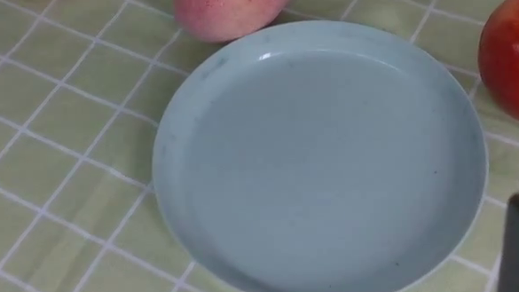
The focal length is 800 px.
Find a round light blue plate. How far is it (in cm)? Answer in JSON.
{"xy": [320, 154], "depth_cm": 47.0}
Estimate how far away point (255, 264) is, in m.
0.432
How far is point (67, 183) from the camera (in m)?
0.480
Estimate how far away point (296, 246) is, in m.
0.436
